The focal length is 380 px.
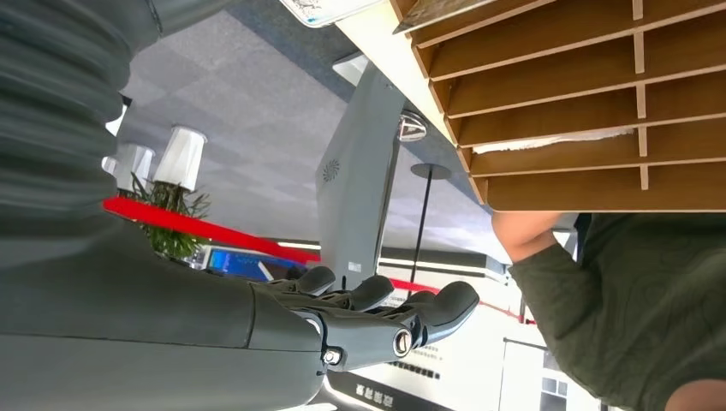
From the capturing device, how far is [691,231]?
2.140ft

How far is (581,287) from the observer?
0.722m

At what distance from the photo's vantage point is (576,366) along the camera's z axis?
71.1cm

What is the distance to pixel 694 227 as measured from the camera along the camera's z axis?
25.66 inches

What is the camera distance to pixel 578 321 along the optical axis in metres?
0.715

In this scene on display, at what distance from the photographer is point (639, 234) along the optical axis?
70.7 cm
